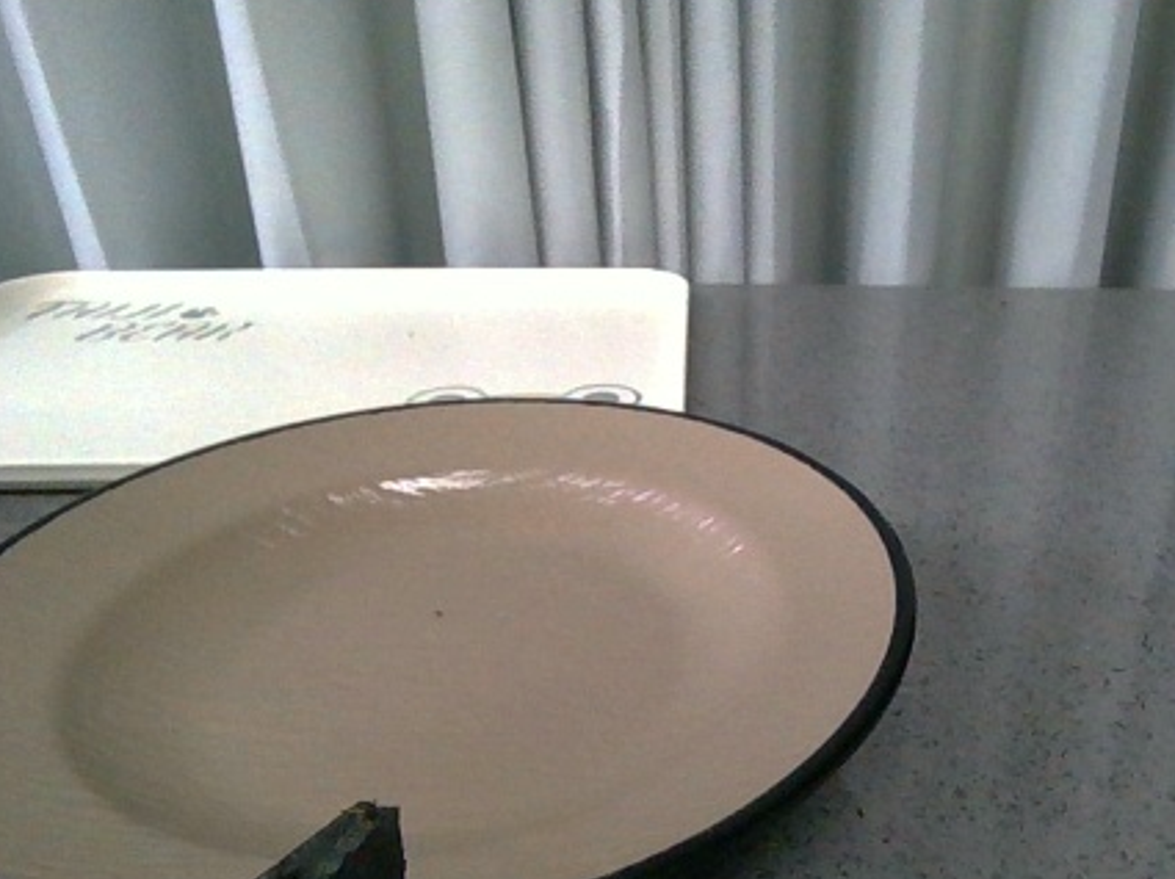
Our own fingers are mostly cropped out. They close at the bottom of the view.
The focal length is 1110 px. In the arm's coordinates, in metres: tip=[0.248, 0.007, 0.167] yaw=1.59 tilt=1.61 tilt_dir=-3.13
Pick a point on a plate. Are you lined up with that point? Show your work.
Plate: pixel (407, 634)
Where the gripper would land if lowered vertically: below the image
Gap right in the image ≈ -0.100 m
Gap up in the image ≈ 0.181 m
Image right, in the arm's axes = (cos(yaw), sin(yaw)) = (cos(1.59), sin(1.59)) = (-0.019, 1.000)
Image up, in the arm's axes = (-sin(yaw), cos(yaw)) = (-1.000, -0.019)
Move = gap right × image right + gap up × image up = -0.100 × (-0.019, 1.000) + 0.181 × (-1.000, -0.019) = (-0.179, -0.103) m
Goal = tip + move = (0.248, 0.007) + (-0.179, -0.103) = (0.069, -0.096) m
Distance to move = √((-0.179)² + (-0.103)²) = 0.207 m
Lined up (within 0.02 m)? 0.207 ≥ 0.02, so no
